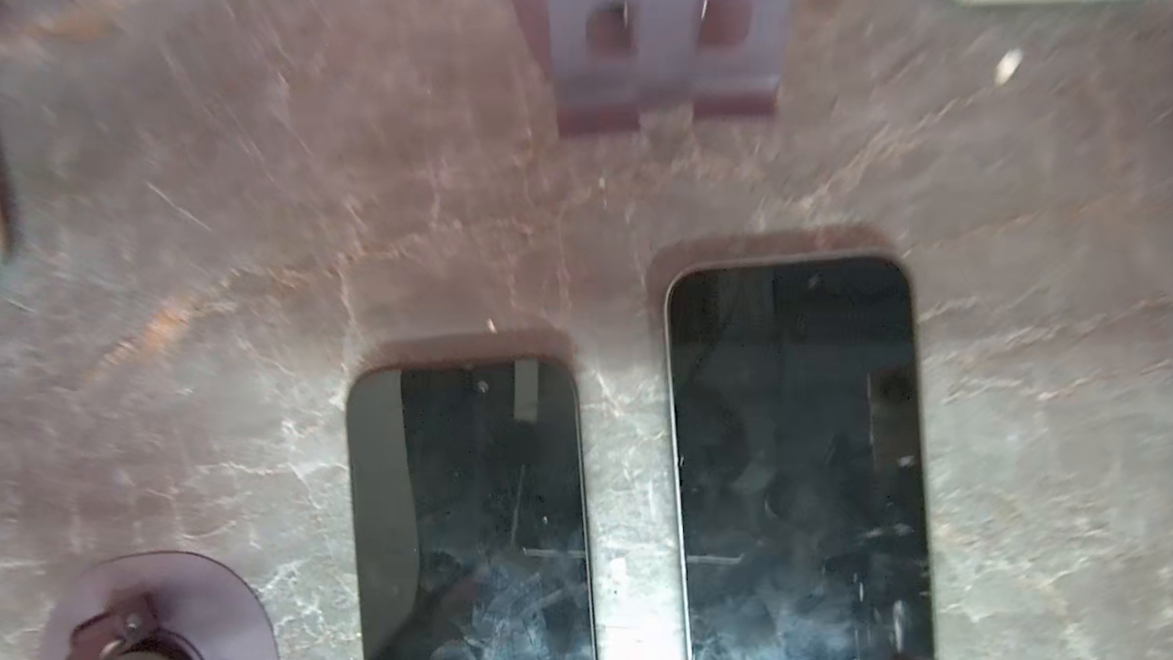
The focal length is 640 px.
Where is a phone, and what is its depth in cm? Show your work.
Location: (790, 338)
Edge pixels: (681, 536), (925, 521)
Size in the image = sqrt((925 - 681)^2 + (536 - 521)^2) = 244 px
Actual size ≈ 6.9 cm
Distance from the camera = focal length * actual size / size in the image = 640 * 6.9 / 244 = 18.1 cm
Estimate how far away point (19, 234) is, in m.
0.212
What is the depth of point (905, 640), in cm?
18.3
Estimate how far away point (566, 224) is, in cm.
19.8
